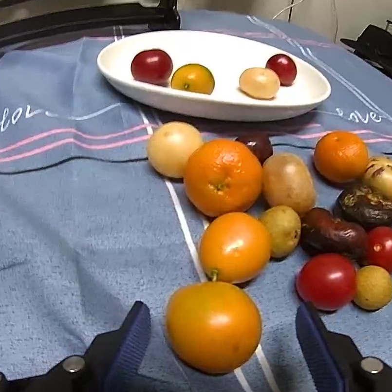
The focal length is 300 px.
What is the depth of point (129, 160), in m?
0.204
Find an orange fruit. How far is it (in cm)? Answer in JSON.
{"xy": [214, 327], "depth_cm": 10.6}
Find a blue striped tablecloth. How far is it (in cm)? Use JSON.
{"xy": [3, 237], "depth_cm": 13.2}
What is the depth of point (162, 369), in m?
0.113
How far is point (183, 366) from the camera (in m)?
0.118
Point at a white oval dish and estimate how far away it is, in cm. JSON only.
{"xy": [212, 113], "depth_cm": 22.3}
